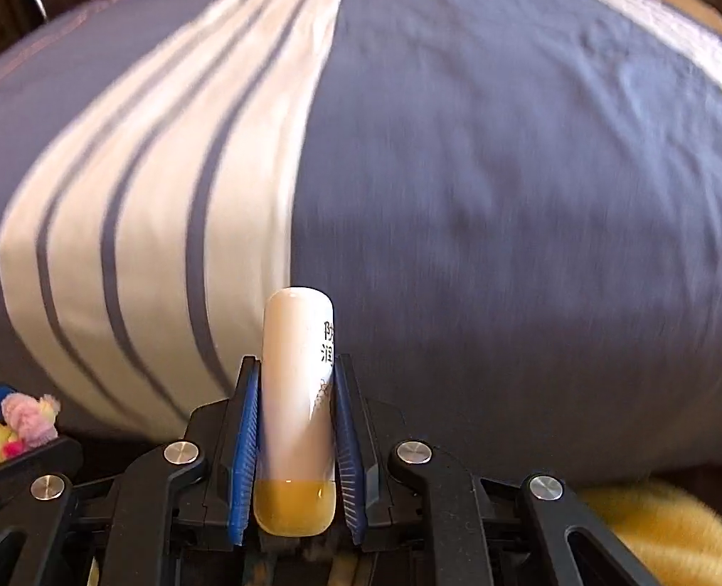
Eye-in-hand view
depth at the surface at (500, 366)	0.198 meters
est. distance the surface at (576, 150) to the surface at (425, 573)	0.224 meters
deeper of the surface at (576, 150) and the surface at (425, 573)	the surface at (576, 150)
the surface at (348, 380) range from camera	0.107 meters
